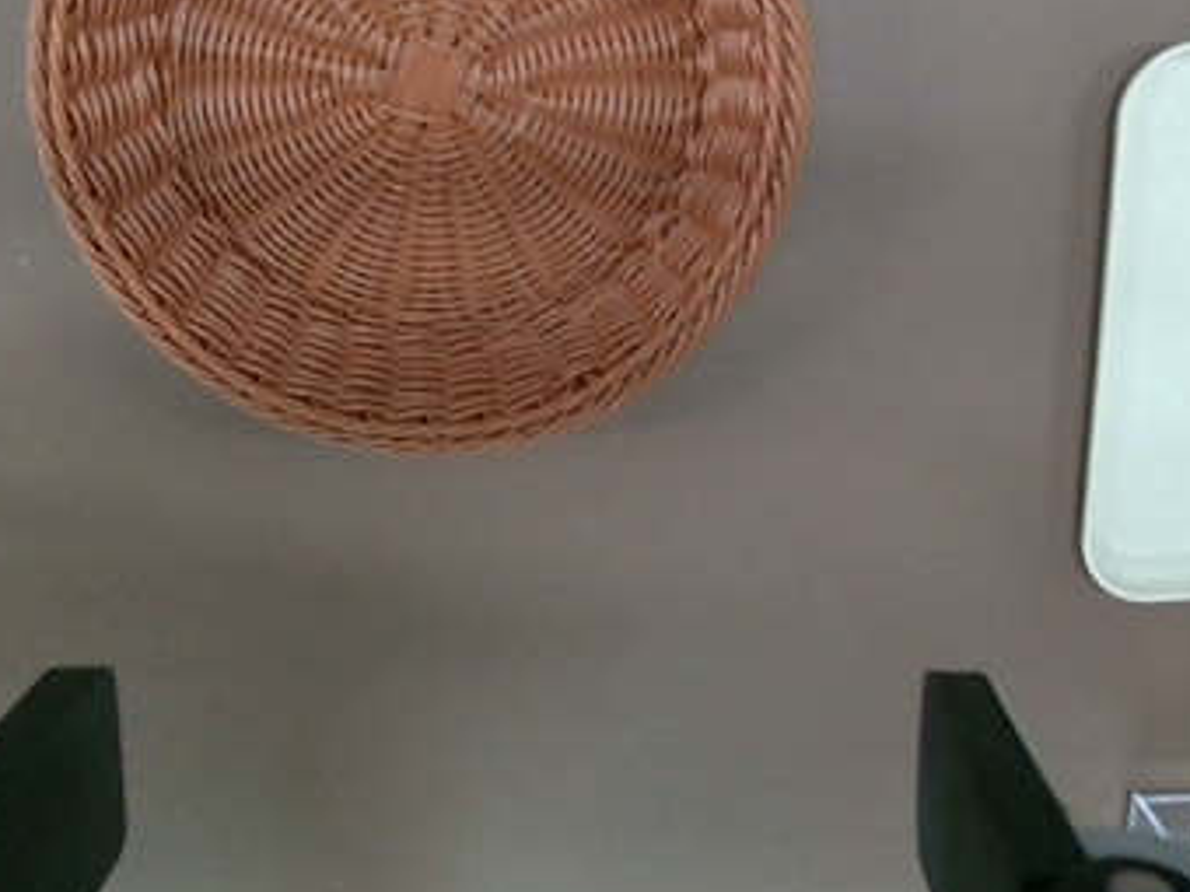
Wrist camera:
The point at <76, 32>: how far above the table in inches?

1.9 inches

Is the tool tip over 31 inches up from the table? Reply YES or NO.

NO

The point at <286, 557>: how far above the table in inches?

0.0 inches

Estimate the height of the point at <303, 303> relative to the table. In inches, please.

0.7 inches

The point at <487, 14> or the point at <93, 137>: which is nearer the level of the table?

the point at <487, 14>

